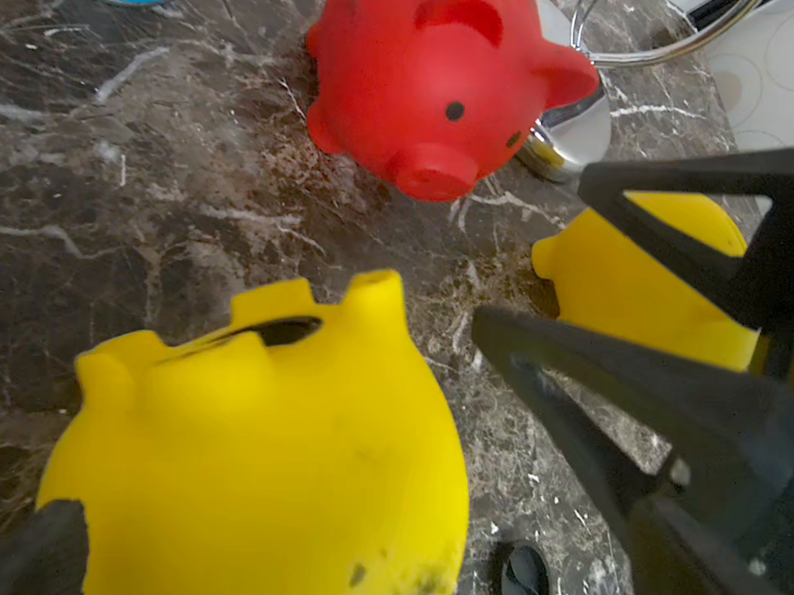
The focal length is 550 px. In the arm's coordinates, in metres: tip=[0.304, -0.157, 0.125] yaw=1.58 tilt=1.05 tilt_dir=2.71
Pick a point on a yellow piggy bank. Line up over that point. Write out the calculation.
Yellow piggy bank: at (256, 495)
Spot straight below the gripper: (279, 524)
Gap right in the picture: about -0.005 m
Gap up in the picture: about 0.005 m
Picture right, in the arm's axes = (cos(yaw), sin(yaw)) = (cos(1.58), sin(1.58)) = (-0.009, 1.000)
Picture up, in the arm's axes = (-sin(yaw), cos(yaw)) = (-1.000, -0.009)
Move = gap right * picture right + gap up * picture up = -0.005 * (-0.009, 1.000) + 0.005 * (-1.000, -0.009) = (-0.005, -0.005) m
Target = tip + move = (0.304, -0.157) + (-0.005, -0.005) = (0.299, -0.162) m
Distance to move = sqrt((-0.005)^2 + (-0.005)^2) = 0.007 m
Lined up before the move (within 0.02 m)? 0.007 < 0.02, so yes
